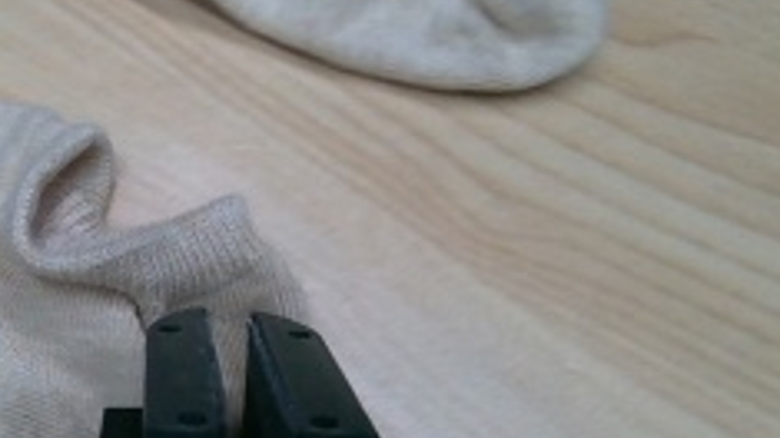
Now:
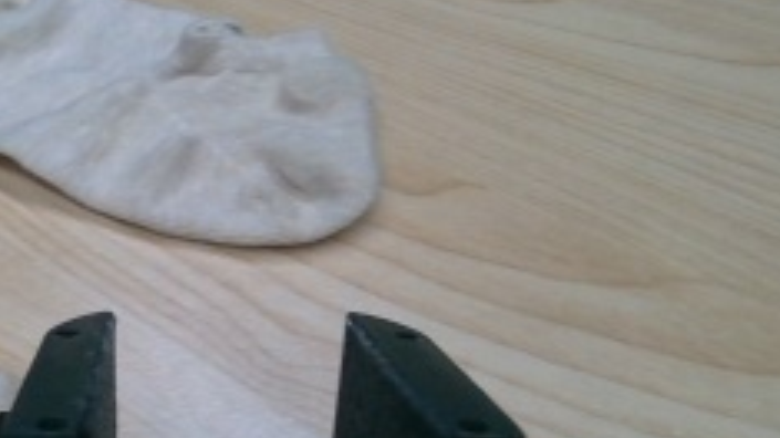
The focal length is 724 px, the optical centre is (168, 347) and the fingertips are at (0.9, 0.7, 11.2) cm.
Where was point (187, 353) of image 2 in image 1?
[377, 209]
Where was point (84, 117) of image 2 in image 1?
out of view
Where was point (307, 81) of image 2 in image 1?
out of view
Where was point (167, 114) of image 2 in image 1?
out of view
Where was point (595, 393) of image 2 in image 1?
out of view
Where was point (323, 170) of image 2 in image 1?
[543, 3]
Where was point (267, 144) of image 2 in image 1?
out of view
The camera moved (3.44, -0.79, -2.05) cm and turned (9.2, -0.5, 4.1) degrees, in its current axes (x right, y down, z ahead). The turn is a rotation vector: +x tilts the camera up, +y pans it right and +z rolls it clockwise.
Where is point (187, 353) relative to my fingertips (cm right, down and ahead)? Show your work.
Match in image 1: (377, 209)
Lens distortion: small
With the camera's turn undone = (377, 209) rotated by (-9.2, 0.5, -4.1) degrees = (374, 312)
Parallax in x = 374 - 187 = 187 px
Pixels from centre = 374 - 168 = 206 px
Depth = (focal length * move right - pixels from centre * move ahead) / parallax = (724 * 3.44 - 206 * (-2.05)) / 187 = (2490.56 - (-422.3)) / 187 = 2912.86 / 187 = 15.6 cm
Right of the camera = (x - centre x) * depth / focal length = (187 - 168) * 15.6 / 724 = 0.4 cm
Down from the camera = (y - centre y) * depth / focal length = (353 - 347) * 15.6 / 724 = 0.1 cm
Offset = (right, down, depth) - fingertips = (0.4, 0.1, 15.6) - (0.9, 0.7, 11.2) = (-0.5, -0.6, 4.4) cm
Would the fingertips close on that exact spot? no
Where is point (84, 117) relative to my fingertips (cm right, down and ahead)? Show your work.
Match in image 1: out of view, so can't triangulate
Depth by eye ≈ 18.7 cm
Right of the camera = (x - centre x) * depth / focal length = (84 - 168) * 18.7 / 724 = -2.2 cm
Down from the camera = (y - centre y) * depth / focal length = (117 - 347) * 18.7 / 724 = -5.9 cm
Offset = (right, down, depth) - fingertips = (-2.2, -5.9, 18.7) - (0.9, 0.7, 11.2) = (-3.1, -6.6, 7.5) cm
Would the fingertips close on that exact spot? no
